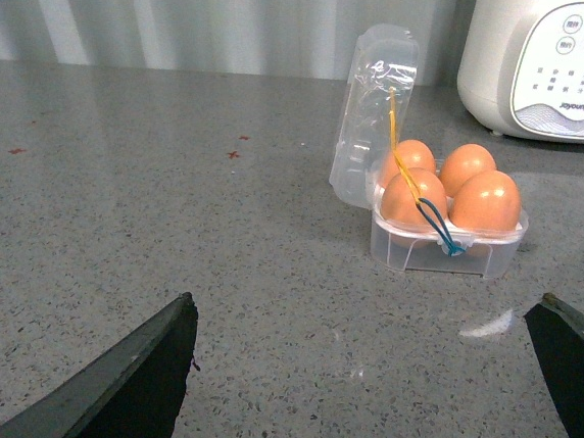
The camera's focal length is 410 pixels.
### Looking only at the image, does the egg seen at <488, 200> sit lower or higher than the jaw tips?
In the image, the egg seen at <488, 200> appears higher than the jaw tips.

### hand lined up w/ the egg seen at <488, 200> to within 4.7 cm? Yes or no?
no

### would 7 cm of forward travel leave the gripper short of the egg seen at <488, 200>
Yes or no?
yes

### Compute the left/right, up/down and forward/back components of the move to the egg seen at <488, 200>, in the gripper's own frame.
Using the gripper's own axes, the move from the fingertips to the egg seen at <488, 200> is 9 cm to the right, 4 cm down and 14 cm forward.

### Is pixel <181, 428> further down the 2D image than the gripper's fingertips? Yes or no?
Yes.

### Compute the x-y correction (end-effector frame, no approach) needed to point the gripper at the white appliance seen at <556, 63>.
23 cm to the right and 0 cm up to line up with the white appliance seen at <556, 63>.

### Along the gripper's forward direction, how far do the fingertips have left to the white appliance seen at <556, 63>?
Approx. 36 cm.

